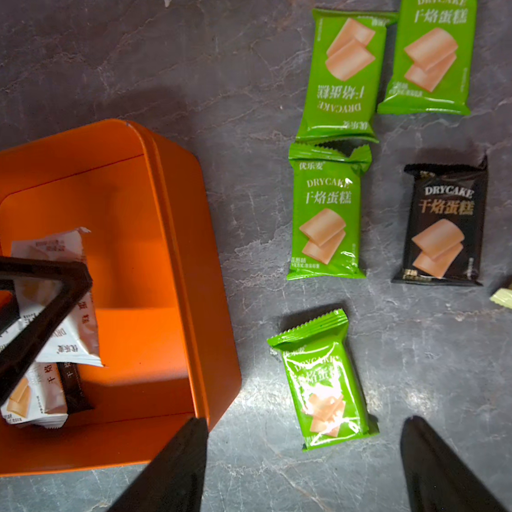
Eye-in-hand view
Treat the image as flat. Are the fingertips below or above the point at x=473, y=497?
Above
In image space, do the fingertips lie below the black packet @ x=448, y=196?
Yes
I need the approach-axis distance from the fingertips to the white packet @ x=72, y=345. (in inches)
Approximately 3 inches
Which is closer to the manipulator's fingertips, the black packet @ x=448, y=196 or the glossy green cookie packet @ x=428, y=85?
The black packet
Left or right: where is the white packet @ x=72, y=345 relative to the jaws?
Left
